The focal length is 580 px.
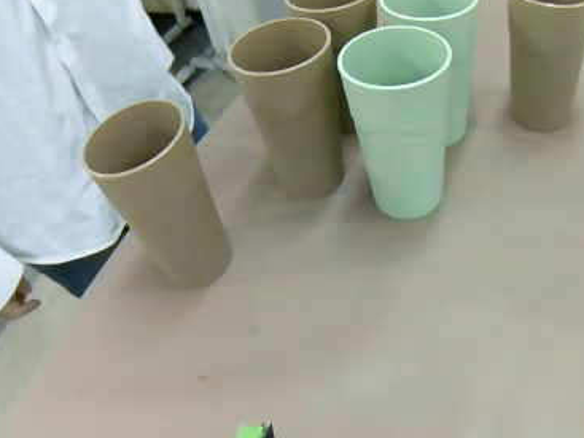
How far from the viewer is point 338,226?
1.775ft

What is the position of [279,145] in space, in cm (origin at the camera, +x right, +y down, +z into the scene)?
(-1.2, -6.6, 52.0)

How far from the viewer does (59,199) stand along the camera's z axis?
2.317 ft

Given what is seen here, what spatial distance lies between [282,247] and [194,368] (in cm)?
14.0

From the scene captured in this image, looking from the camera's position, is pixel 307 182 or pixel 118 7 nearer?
pixel 307 182

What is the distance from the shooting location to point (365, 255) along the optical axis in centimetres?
51.2

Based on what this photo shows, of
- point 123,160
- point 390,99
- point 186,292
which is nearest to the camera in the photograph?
point 390,99

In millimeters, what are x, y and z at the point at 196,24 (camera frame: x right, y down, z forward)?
(-487, -953, 2725)

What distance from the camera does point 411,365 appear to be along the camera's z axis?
1.421 feet

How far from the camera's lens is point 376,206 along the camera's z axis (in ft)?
1.80

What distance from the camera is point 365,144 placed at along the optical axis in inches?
18.84

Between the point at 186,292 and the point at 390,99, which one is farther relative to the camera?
the point at 186,292

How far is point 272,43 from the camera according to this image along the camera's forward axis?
1.674ft

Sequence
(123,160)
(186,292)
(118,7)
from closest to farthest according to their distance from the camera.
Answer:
(123,160)
(186,292)
(118,7)

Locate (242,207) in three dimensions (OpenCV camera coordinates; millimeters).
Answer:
(-50, -12, 584)

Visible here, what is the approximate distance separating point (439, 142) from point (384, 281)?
12.8cm

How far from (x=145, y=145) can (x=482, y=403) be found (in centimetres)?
34.1

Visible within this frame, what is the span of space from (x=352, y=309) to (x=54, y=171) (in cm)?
42.9

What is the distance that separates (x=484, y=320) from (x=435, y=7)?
0.982ft

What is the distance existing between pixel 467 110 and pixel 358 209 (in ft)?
0.59

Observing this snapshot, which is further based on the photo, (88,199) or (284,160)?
(88,199)

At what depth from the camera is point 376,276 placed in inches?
19.50

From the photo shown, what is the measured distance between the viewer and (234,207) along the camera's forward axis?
58.7 centimetres
